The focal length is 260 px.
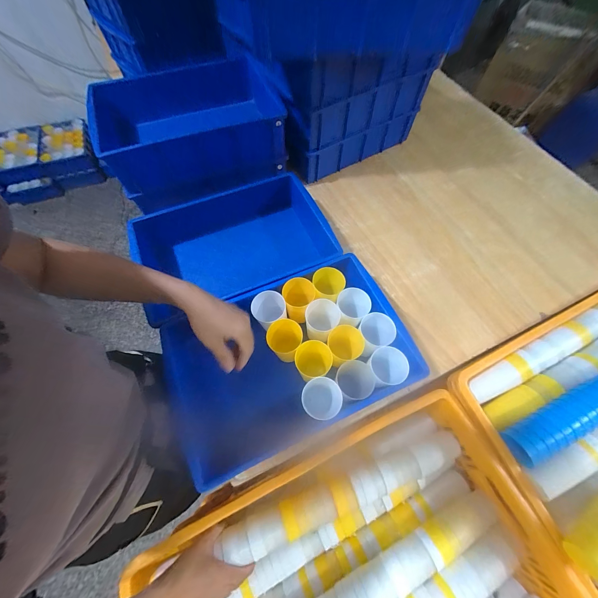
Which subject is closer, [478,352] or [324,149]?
[478,352]

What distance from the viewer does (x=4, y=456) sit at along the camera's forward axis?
0.565 ft

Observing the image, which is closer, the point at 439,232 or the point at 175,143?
the point at 175,143

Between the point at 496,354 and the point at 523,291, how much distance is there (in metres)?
0.229

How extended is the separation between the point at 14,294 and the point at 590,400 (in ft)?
2.803

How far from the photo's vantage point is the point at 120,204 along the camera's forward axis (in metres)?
1.915

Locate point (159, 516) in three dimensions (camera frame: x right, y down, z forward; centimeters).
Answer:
(-28.9, 44.9, 53.1)

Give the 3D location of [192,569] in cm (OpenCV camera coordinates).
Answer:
(-16.3, 41.2, 39.2)

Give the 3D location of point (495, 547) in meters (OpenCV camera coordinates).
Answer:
(0.373, 0.470, 0.486)

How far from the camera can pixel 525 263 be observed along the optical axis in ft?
2.325

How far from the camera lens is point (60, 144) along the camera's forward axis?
1975 mm

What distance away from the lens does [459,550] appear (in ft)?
1.551

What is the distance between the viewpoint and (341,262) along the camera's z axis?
0.519m

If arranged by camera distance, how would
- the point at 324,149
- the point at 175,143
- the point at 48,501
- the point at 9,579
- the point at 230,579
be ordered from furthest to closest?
1. the point at 324,149
2. the point at 175,143
3. the point at 230,579
4. the point at 48,501
5. the point at 9,579

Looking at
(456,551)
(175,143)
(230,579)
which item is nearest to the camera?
(230,579)

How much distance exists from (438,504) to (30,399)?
67.8cm

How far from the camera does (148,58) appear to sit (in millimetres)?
780

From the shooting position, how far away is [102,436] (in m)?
0.261

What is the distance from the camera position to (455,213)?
773 mm

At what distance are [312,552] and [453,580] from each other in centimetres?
25.2

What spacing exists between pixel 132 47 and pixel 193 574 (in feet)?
4.227

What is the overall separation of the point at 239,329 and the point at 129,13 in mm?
982

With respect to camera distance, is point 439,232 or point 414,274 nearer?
point 414,274
